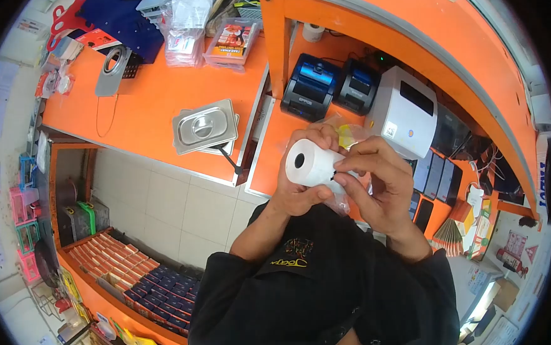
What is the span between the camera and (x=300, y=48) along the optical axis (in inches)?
21.70

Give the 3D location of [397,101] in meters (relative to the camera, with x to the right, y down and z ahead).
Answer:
(0.301, -0.178, 0.383)

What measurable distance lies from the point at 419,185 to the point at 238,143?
643 mm

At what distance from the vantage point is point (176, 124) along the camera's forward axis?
46.8 cm

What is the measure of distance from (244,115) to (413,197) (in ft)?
2.100

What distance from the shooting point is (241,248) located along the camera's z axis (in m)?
0.354

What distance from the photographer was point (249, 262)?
328 mm

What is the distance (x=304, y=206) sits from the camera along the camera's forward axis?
0.231 m

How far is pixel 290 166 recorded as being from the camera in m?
0.222

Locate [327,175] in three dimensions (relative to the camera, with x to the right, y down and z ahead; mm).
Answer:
(55, 3, 202)

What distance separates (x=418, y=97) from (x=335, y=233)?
0.420 meters

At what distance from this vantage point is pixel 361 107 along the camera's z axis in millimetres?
512

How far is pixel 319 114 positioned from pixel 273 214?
0.345 metres

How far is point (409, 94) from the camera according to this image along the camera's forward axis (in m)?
0.380

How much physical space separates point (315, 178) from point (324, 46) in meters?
0.578

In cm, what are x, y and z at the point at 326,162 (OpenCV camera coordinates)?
(5.3, -1.1, 19.8)

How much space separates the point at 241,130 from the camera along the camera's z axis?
22.25 inches
